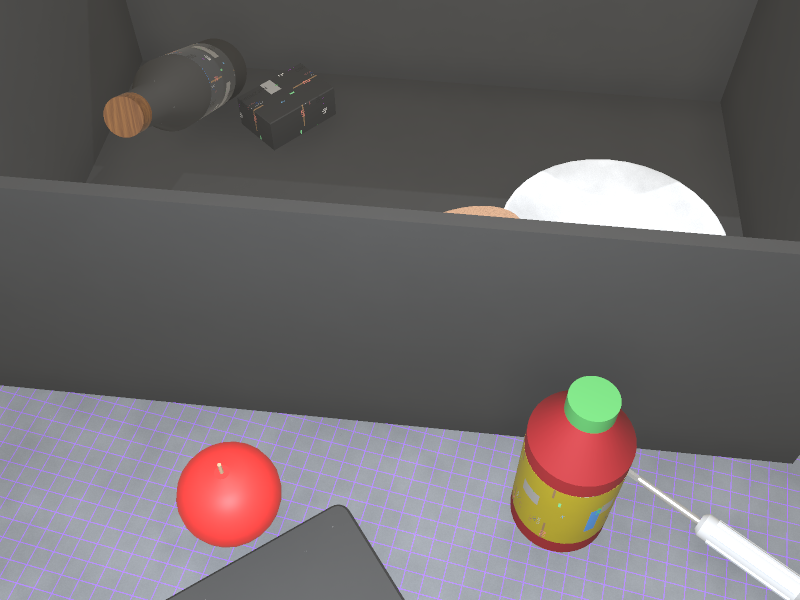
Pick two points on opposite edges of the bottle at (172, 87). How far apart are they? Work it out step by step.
Physical size ≈ 5.8 cm
Edges: (161, 56), (187, 126)
Apparent size = √((187 − 161)² + (126 − 56)²) = 75 px
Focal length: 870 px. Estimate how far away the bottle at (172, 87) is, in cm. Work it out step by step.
Distance from the camera = focal length × physical size ÷ apparent size = 870 × 5.8 ÷ 75 = 67.3 cm
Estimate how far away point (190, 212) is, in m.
0.479
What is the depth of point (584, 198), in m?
0.766
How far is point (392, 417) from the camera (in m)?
0.633
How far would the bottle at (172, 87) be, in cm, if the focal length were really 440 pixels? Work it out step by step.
Distance from the camera = focal length × physical size ÷ apparent size = 440 × 5.8 ÷ 75 = 34.0 cm
